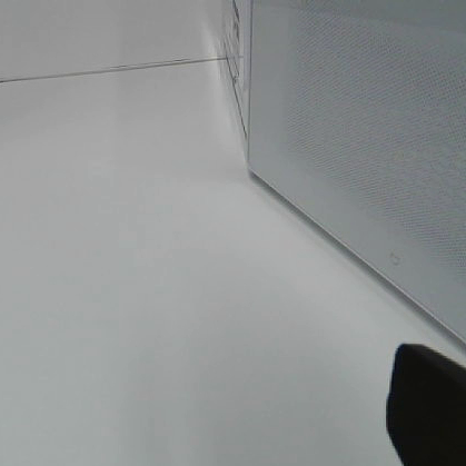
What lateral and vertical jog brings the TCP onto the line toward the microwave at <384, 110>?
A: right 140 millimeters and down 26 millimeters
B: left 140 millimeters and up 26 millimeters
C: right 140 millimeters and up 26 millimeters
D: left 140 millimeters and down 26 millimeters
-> C
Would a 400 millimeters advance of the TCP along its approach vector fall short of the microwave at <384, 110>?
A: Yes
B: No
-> B
